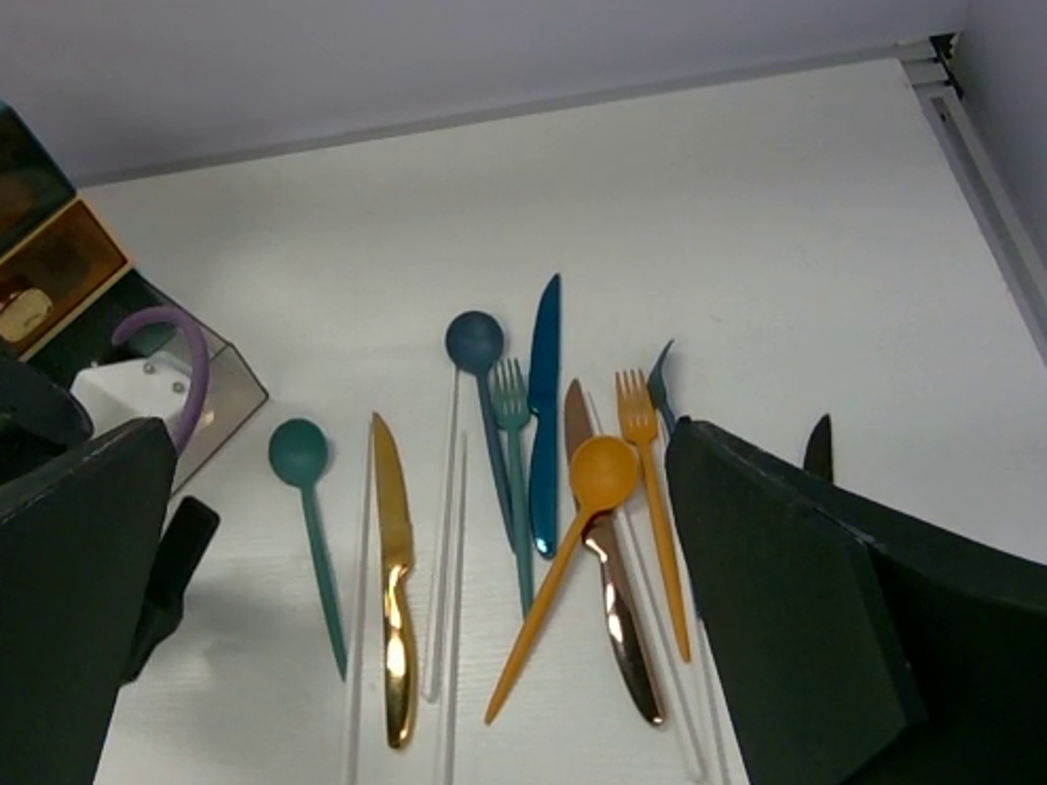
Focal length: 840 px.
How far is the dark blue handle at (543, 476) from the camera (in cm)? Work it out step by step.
Actual size ≈ 9.4 cm
Edge pixels: (543, 413), (543, 557)
Apparent size = 557 − 413 = 144 px
Depth = focal length × actual size / apparent size = 840 × 9.4 / 144 = 54.8 cm
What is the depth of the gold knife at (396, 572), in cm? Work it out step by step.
Actual size ≈ 19.4 cm
Edge pixels: (390, 432), (405, 744)
Apparent size = √((405 − 390)² + (744 − 432)²) = 312 px
Depth = focal length × actual size / apparent size = 840 × 19.4 / 312 = 52.2 cm
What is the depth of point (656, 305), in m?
0.58
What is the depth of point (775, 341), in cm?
54.0
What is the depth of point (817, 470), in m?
0.48
